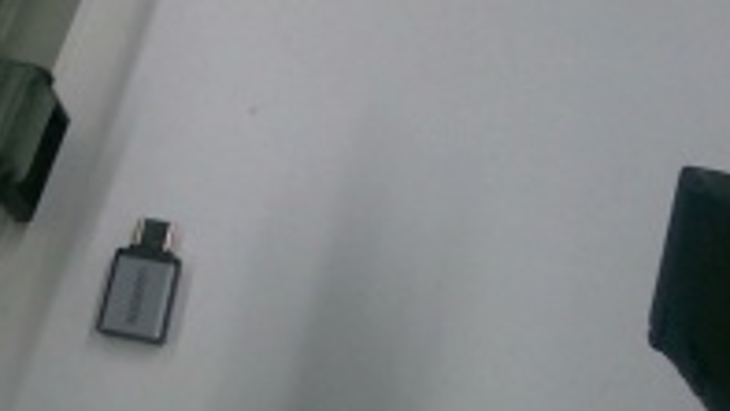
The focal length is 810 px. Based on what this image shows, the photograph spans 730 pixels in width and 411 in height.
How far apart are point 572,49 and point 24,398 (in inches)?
6.08

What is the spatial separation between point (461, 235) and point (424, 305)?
0.062ft

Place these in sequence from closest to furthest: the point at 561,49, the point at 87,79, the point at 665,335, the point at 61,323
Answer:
the point at 665,335 < the point at 61,323 < the point at 87,79 < the point at 561,49

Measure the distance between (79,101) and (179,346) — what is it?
6.5 cm

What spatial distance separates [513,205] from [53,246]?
0.346 feet

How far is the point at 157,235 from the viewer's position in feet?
0.572

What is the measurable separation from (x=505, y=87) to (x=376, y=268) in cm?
5.8

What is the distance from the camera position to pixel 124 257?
16.8cm

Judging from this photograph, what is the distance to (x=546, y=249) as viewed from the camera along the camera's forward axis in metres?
0.191

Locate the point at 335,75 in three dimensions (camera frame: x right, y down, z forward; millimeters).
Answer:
(-8, -32, 200)

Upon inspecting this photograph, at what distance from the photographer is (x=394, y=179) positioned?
19.2 cm

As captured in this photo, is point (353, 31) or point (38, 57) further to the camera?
point (353, 31)

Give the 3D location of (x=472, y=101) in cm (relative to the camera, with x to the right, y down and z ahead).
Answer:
(2.5, -2.6, 20.2)

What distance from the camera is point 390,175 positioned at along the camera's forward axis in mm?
192

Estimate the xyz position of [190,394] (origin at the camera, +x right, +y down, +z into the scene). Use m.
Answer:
(-0.037, 0.040, 0.168)

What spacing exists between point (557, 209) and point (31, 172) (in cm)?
11.9

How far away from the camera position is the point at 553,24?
0.214 meters

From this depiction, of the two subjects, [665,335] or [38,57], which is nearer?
[665,335]

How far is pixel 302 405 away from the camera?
171 millimetres

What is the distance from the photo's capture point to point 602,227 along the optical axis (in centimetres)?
19.5

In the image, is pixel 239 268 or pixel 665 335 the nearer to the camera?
pixel 665 335

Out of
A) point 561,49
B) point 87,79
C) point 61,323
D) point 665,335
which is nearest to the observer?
point 665,335

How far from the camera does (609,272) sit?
0.628 ft
